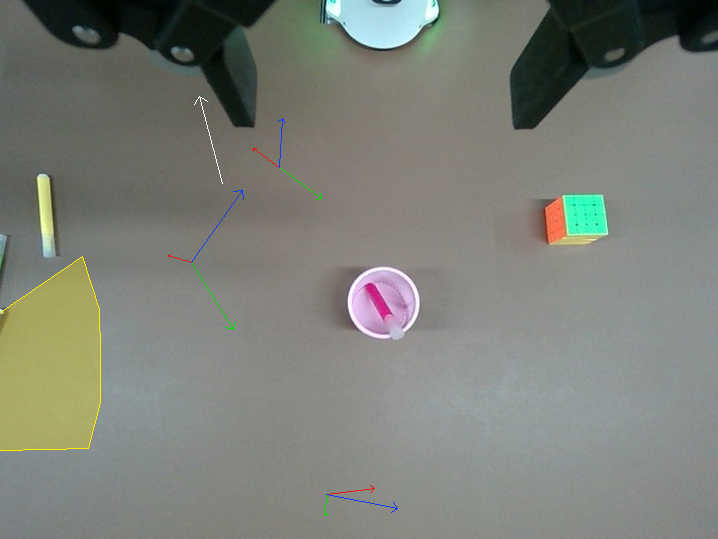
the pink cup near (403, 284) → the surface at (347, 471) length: 27.0 centimetres
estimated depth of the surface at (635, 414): 62.2 centimetres
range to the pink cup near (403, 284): 58.6 centimetres
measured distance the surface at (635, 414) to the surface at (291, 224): 57.5 centimetres
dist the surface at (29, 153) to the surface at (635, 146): 96.3 centimetres
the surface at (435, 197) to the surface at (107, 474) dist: 61.5 centimetres
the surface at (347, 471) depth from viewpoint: 60.0 centimetres
